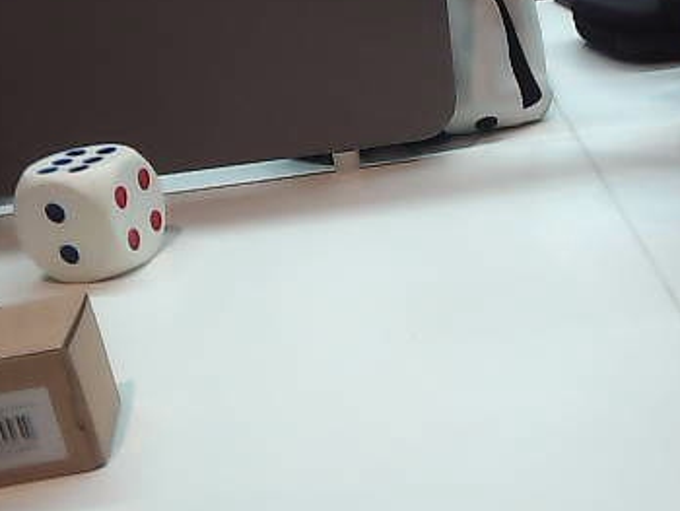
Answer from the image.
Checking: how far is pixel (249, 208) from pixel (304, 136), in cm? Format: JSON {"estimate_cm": 8.7}
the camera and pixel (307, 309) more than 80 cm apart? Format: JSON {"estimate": false}
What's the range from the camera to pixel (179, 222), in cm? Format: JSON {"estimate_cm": 74.2}
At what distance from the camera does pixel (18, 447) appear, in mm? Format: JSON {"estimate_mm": 416}
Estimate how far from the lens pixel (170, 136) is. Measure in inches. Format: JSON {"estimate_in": 30.9}
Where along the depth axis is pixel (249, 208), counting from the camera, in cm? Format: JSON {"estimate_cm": 74.6}
